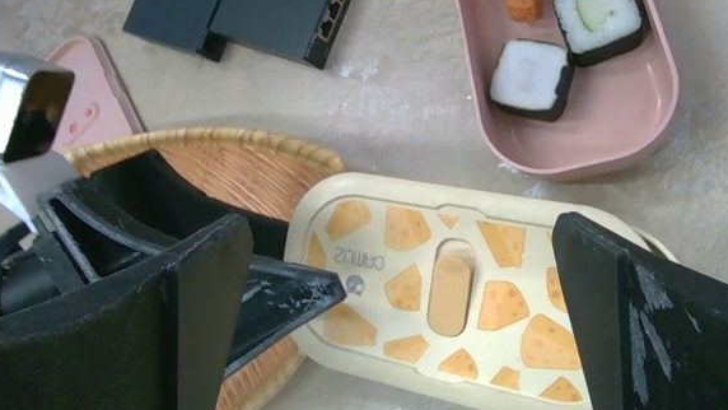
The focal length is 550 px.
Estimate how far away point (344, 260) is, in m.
0.289
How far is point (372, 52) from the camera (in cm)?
39.2
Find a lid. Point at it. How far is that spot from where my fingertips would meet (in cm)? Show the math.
Where the fingertips would meet: at (402, 235), depth: about 14.8 cm
Lid: at (446, 327), depth: about 27.2 cm
Forward = object depth - fingertip depth = 27.2 - 14.8 = 12.4 cm
Right of the fingertips: about 2.0 cm
Down from the fingertips: about 6.8 cm
Straight-line distance = sqrt(forward^2 + right^2 + down^2) = sqrt(12.4^2 + 2.0^2 + 6.8^2) = 14.3 cm
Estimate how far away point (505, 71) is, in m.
0.316
